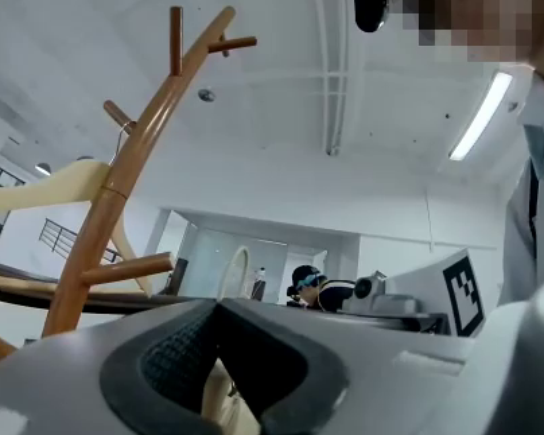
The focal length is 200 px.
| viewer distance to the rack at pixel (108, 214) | 0.161 m |
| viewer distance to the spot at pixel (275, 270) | 4.576 m |
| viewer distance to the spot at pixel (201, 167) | 3.617 m |
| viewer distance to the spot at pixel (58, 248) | 3.598 m |
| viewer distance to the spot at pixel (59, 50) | 1.482 m |
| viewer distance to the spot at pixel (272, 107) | 2.811 m |
